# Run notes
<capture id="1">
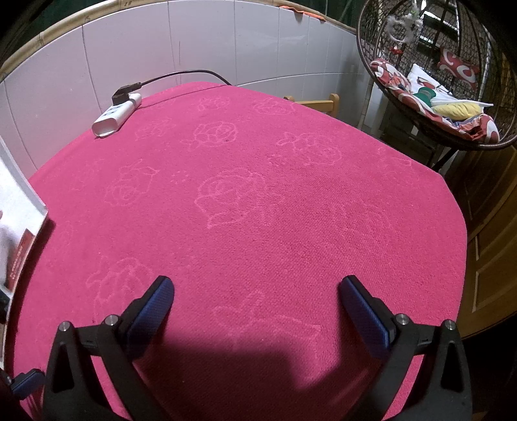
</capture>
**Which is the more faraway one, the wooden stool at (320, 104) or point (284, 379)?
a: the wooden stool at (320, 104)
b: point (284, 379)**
a

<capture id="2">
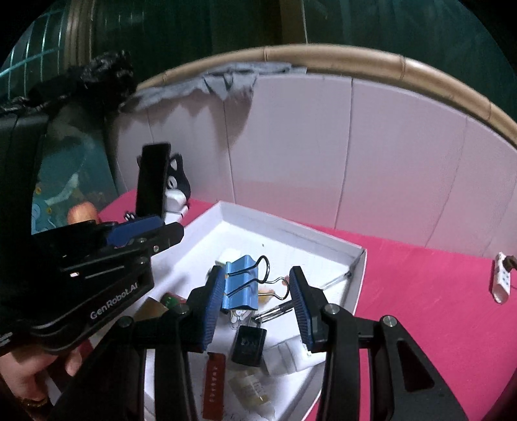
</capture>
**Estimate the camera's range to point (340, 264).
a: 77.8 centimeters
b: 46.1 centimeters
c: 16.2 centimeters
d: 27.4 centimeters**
d

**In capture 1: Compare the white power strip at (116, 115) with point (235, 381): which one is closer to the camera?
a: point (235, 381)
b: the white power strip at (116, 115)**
a

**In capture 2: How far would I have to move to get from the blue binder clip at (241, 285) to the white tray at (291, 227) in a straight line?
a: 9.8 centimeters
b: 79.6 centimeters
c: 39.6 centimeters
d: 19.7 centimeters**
d

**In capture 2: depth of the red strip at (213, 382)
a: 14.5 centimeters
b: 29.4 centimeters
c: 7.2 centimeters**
a

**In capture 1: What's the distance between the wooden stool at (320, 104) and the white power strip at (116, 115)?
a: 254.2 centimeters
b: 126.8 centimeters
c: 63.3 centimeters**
c

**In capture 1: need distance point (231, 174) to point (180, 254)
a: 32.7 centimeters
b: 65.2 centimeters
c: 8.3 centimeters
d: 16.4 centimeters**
c

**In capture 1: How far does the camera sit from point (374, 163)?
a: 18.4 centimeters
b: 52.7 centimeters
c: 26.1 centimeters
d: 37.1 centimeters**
a

